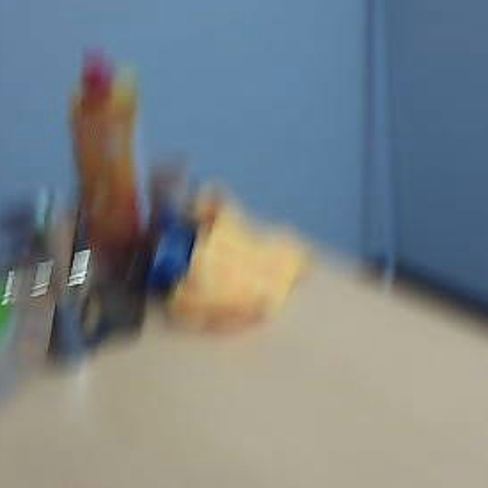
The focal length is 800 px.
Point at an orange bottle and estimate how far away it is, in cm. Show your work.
Pixel: (103, 112)
Edges: (103, 57), (108, 247)
Span in the image = √((108 - 103)² + (247 - 57)²) = 190 px
Real span ≈ 22.2 cm
Distance = focal length × real span / span in the image = 800 × 22.2 / 190 = 93.5 cm
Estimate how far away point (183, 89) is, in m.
2.16
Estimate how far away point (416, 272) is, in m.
2.68
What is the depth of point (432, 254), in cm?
259.0
